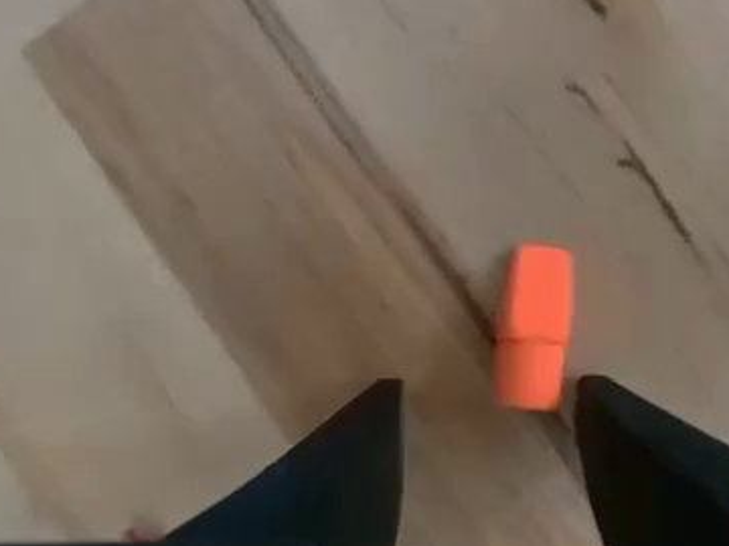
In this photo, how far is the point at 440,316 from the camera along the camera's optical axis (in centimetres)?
10.5

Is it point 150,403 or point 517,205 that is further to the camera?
point 150,403

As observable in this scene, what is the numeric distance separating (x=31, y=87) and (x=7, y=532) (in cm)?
8.3

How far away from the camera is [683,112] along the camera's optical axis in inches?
3.60

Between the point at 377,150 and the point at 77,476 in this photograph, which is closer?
the point at 377,150

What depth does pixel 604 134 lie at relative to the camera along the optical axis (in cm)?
9.4

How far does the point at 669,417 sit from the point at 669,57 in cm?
5.1

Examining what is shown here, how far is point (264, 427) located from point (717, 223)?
81 mm

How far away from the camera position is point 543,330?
0.099 meters

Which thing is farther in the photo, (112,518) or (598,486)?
(112,518)

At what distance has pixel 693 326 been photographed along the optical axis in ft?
0.320

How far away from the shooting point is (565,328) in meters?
0.100

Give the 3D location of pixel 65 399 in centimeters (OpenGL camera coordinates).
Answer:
(-5.3, -2.3, -12.2)

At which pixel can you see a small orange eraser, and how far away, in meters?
[533, 324], 0.099 meters

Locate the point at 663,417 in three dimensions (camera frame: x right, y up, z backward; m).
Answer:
(0.040, -0.020, -0.084)

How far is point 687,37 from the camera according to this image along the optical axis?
89mm

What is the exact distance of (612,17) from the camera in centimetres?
9.1

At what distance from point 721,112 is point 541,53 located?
2.8 centimetres
